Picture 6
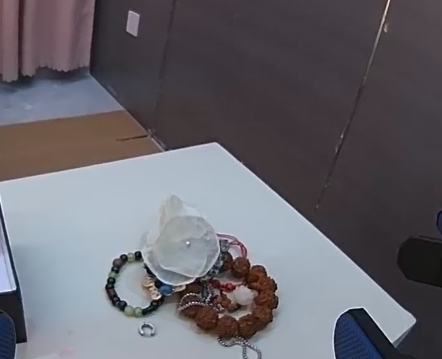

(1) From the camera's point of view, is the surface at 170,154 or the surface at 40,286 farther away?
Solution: It would be the surface at 170,154.
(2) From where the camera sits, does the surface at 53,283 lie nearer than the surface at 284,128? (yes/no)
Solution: yes
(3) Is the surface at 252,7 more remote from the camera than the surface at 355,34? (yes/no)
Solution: yes
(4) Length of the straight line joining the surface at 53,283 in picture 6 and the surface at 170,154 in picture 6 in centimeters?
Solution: Straight line: 25.8 centimeters.
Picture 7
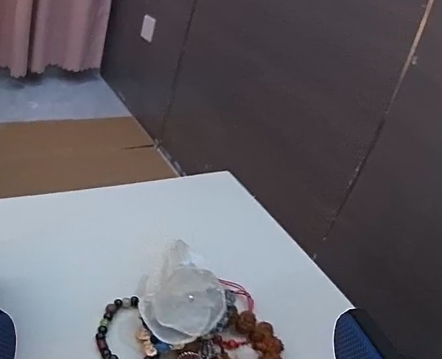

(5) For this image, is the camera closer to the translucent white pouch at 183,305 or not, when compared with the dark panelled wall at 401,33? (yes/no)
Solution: yes
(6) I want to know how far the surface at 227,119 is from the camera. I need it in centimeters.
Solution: 111.6 centimeters or so.
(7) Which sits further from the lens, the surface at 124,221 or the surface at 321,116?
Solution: the surface at 321,116
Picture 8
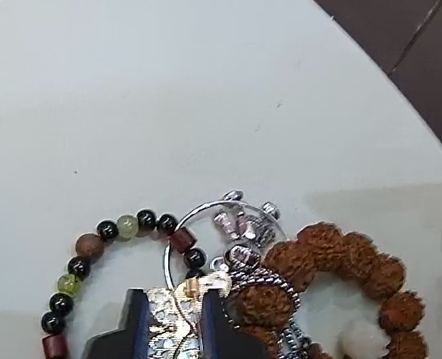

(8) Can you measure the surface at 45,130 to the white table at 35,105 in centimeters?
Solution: Approximately 1.5 centimeters.
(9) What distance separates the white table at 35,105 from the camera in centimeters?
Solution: 16.1 centimeters or so.
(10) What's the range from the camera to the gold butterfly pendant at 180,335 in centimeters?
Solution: Around 12.4 centimeters.
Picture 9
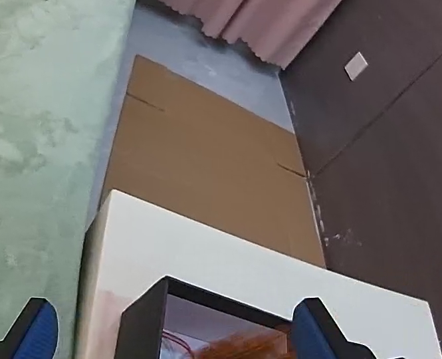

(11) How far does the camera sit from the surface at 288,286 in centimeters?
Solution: It's about 35.6 centimeters away.
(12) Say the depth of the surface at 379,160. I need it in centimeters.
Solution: Maybe 114.4 centimeters.
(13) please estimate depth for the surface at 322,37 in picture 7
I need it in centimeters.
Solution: The surface at 322,37 in picture 7 sits about 82.1 centimeters away.
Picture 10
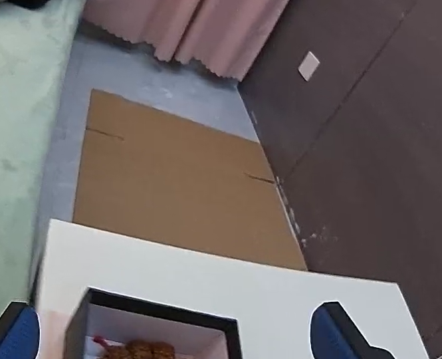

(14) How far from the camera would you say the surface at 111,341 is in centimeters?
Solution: Maybe 25.9 centimeters.
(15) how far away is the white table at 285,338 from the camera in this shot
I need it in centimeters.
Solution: That's 35.0 centimeters.
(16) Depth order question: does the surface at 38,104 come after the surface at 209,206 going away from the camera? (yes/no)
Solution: no
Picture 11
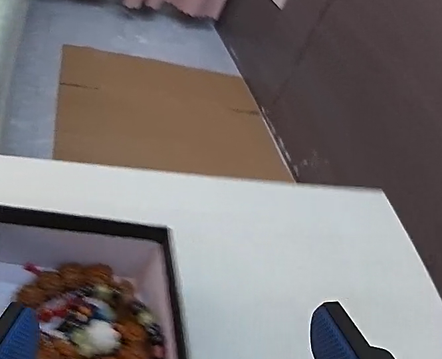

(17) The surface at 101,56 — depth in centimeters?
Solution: Roughly 127.6 centimeters.
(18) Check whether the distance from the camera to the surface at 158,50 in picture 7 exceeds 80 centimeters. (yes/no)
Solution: yes
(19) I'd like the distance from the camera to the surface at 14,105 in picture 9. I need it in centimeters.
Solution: That's 30.2 centimeters.
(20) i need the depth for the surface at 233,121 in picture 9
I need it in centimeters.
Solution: Estimated at 137.1 centimeters.
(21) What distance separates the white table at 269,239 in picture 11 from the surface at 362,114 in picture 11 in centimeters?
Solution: About 73.8 centimeters apart.
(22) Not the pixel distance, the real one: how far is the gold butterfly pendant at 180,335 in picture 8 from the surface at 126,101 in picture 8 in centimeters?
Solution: It comes to 10.4 centimeters.
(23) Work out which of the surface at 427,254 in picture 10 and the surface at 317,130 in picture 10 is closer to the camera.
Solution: The surface at 427,254 in picture 10.
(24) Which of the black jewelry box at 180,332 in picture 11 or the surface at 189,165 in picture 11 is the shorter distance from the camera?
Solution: The black jewelry box at 180,332 in picture 11 is nearer the lens.
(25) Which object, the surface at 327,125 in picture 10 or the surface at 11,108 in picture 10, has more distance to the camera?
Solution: The surface at 327,125 in picture 10, it's more distant.
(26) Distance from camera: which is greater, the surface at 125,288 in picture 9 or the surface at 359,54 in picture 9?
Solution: The farther one is the surface at 359,54 in picture 9.
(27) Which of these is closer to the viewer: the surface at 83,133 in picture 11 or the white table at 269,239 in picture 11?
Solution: Pretty sure it's the white table at 269,239 in picture 11.
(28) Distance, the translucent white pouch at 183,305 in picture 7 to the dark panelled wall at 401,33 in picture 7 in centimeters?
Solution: Approximately 63.2 centimeters.
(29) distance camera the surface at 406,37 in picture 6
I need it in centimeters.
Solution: About 66.3 centimeters from the camera.
